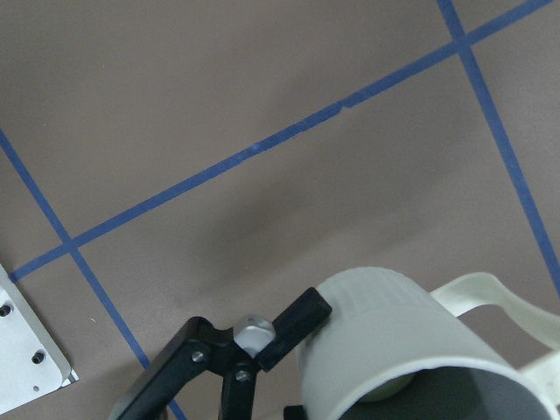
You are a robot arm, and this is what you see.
**Question:** Work out how far pixel (x=376, y=402) is from the camera's viewpoint. (Unit: m)
**Answer:** 0.206

**Question:** Please report the distance between the lens and pixel (x=71, y=216). (Unit: m)
**Answer:** 0.391

**Question:** Give me the depth of pixel (x=199, y=353). (Unit: m)
**Answer:** 0.156

**Question:** depth of pixel (x=188, y=291)
(Unit: m)
**Answer:** 0.398

**Question:** From where this photo was taken, how far away is pixel (x=422, y=109) (m)?
**Answer:** 0.333

**Question:** I'm wondering how far pixel (x=71, y=216) is from pixel (x=422, y=109). (Unit: m)
**Answer:** 0.334

**Question:** Let me know whether pixel (x=424, y=154) is farther from the camera than 0.2 meters.
**Answer:** Yes.

**Question:** Depth to pixel (x=294, y=183), please. (Unit: m)
**Answer:** 0.360

